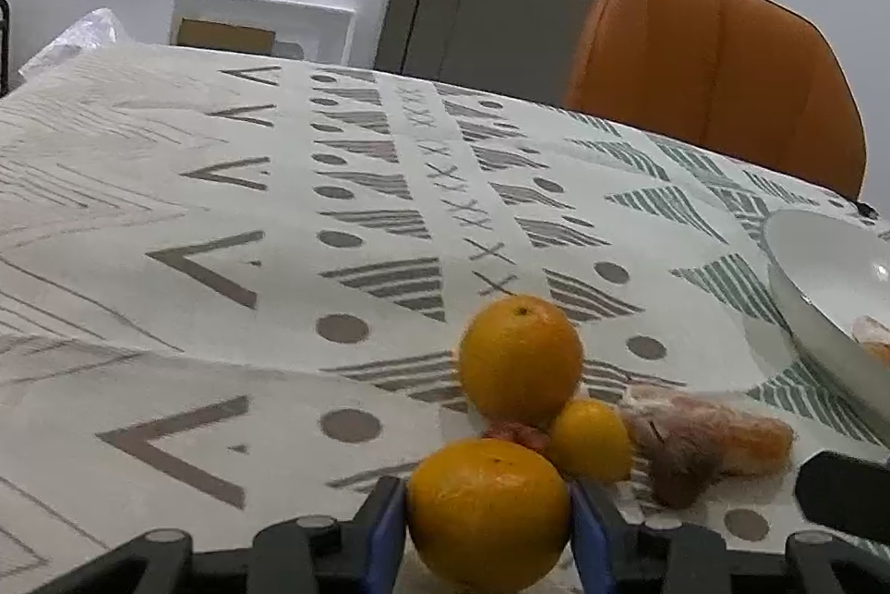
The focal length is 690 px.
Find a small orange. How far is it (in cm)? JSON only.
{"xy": [487, 503], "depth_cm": 13.3}
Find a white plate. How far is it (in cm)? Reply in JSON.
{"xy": [835, 273], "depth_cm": 37.8}
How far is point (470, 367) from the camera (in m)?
0.215
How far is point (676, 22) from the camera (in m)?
0.755
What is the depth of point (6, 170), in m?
0.255
